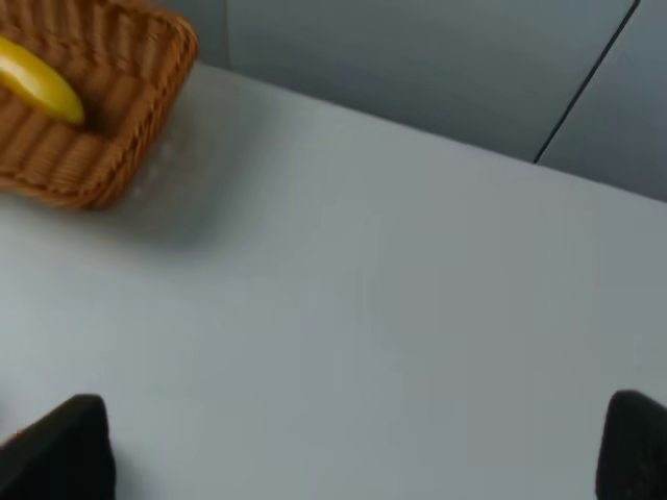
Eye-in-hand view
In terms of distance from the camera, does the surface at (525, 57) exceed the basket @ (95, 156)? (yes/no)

Yes

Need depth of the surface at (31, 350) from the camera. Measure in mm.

It's about 480 mm away.

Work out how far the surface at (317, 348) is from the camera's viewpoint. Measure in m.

Approximately 0.498 m.

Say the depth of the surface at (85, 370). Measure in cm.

47.6 cm or so.

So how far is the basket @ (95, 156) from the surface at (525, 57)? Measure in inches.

Close to 15.8 in.

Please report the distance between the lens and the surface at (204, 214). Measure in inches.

It's roughly 21.4 in from the lens.

